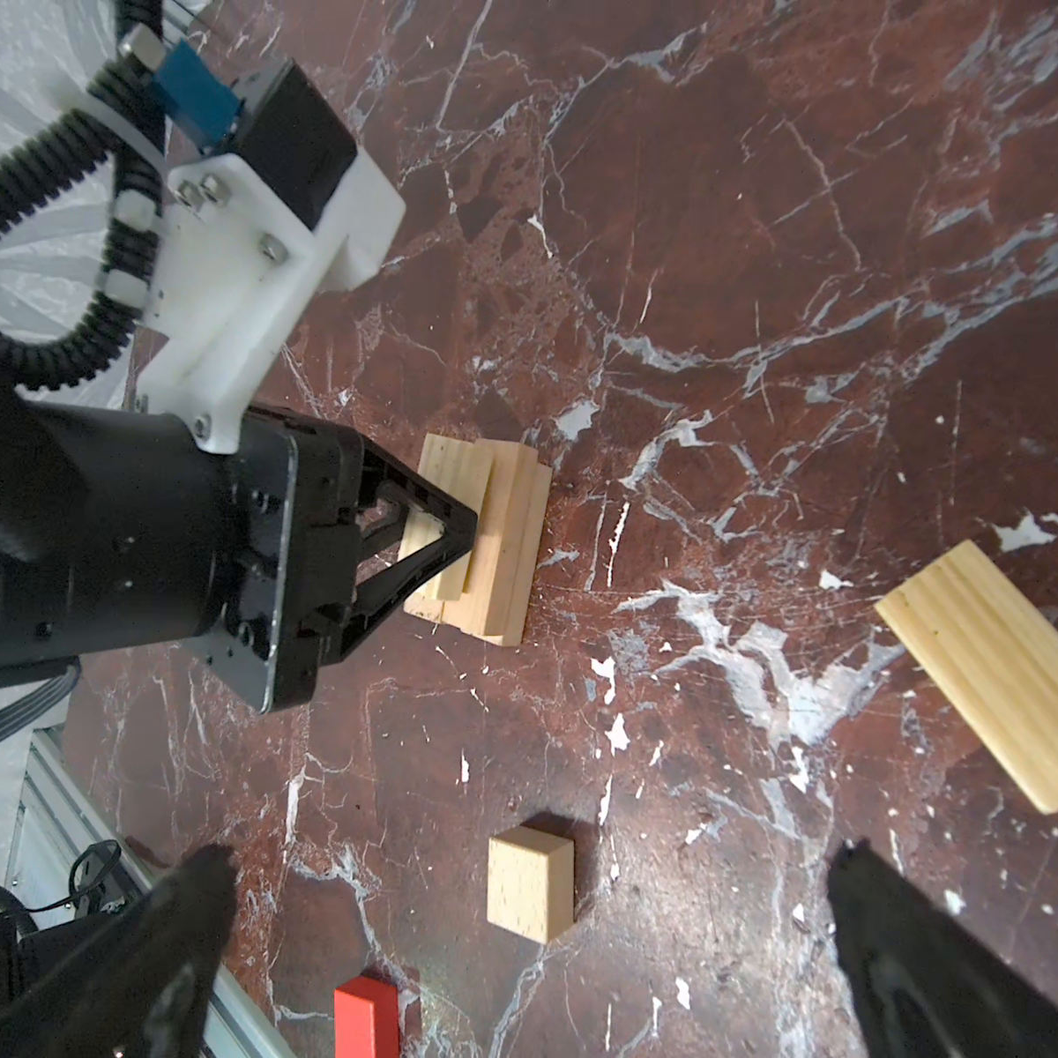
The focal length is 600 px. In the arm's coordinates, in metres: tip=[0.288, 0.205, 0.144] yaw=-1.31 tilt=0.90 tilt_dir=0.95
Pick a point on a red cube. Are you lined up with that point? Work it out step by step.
Red cube: at (368, 1008)
Where the gripper would land if lowered straight down: (770, 755)
Gap right in the image ≈ -0.187 m
Gap up in the image ≈ -0.121 m
Image right, in the arm's axes = (cos(yaw), sin(yaw)) = (cos(-1.31), sin(-1.31)) = (0.258, -0.966)
Image up, in the arm's axes = (-sin(yaw), cos(yaw)) = (0.966, 0.258)
Move = gap right · image right + gap up · image up = -0.187 · (0.258, -0.966) + (-0.121) · (0.966, 0.258) = (-0.165, 0.149) m
Goal = tip + move = (0.288, 0.205) + (-0.165, 0.149) = (0.123, 0.354) m
Length of the move = √((-0.165)² + 0.149²) = 0.222 m
Lined up (within 0.02 m)? 0.222 ≥ 0.02, so no
